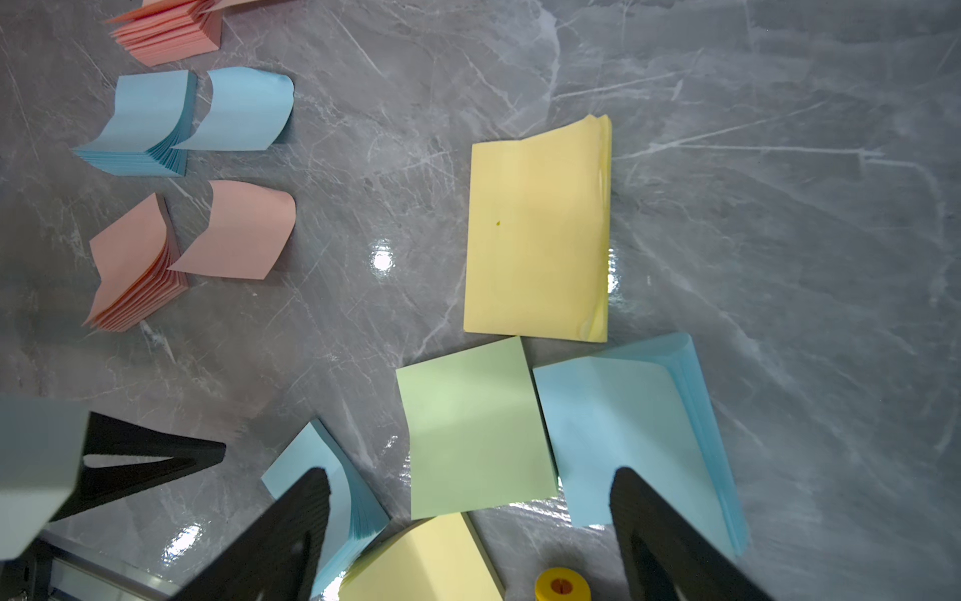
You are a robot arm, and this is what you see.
### If this photo were flipped vertically, top to bottom, would the blue page at 252,103 be on the left or right side of the green page at 482,464?
Left

### Seen from the wrist camera, if the gripper carried a box over to the blue page at 252,103, which way would the gripper move, left or right?
Left

### A curtain is lowered over the photo from its top edge. Which of the blue page at 252,103 or the green page at 482,464 gets covered first?
The blue page

